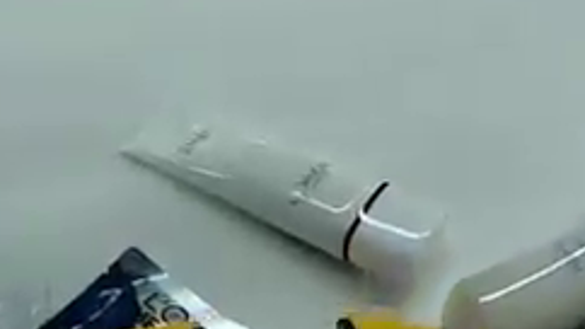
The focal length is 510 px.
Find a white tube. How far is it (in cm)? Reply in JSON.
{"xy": [342, 211], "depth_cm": 22.8}
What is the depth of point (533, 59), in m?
0.364
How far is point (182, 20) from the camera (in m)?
0.442
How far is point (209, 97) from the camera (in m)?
0.349
